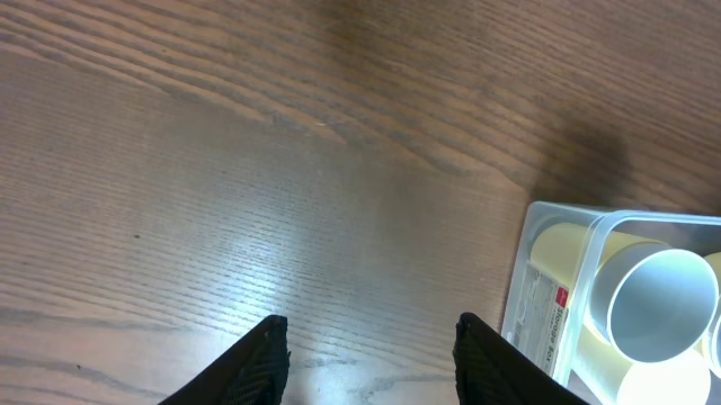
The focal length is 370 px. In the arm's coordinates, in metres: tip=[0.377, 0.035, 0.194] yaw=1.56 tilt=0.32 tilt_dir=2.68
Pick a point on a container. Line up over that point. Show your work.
Container: at (549, 293)
Going straight down, the gripper lands at: (325, 202)
Offset right in the image: about 0.154 m
Offset up in the image: about -0.055 m
Image right, in the arm's axes = (cos(yaw), sin(yaw)) = (cos(1.56), sin(1.56)) = (0.011, 1.000)
Image up, in the arm's axes = (-sin(yaw), cos(yaw)) = (-1.000, 0.011)
Move = offset right * image right + offset up * image up = 0.154 * (0.011, 1.000) + (-0.055) * (-1.000, 0.011) = (0.057, 0.153) m
New position = tip + move = (0.377, 0.035) + (0.057, 0.153) = (0.434, 0.188) m
Distance to move = sqrt(0.057^2 + 0.153^2) = 0.163 m
Lined up to begin with (within 0.02 m)? 0.163 >= 0.02, so no
